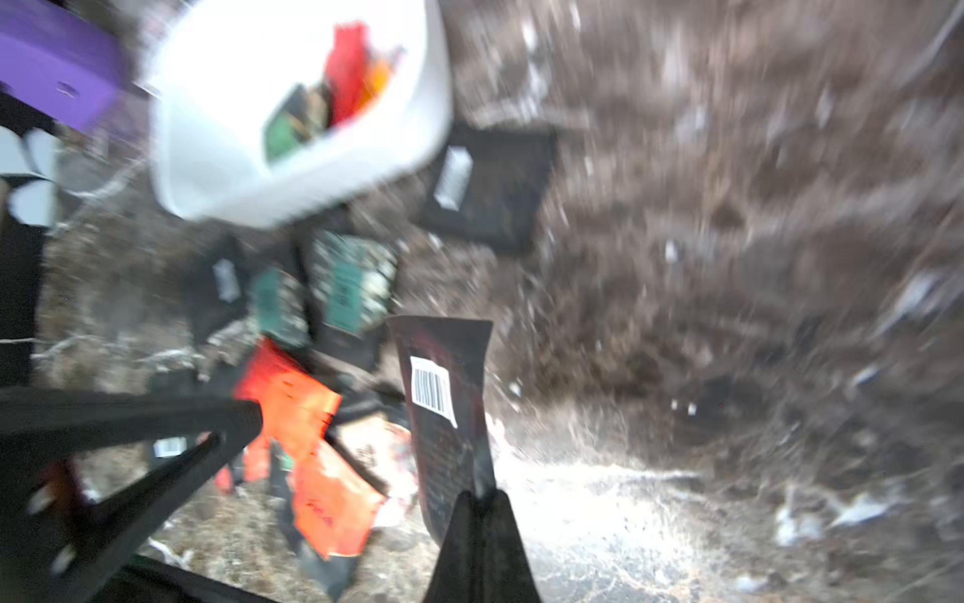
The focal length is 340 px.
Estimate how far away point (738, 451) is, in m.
0.167
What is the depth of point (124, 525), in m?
0.114
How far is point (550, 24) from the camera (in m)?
0.225
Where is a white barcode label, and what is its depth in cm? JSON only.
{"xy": [457, 170], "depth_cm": 23.9}
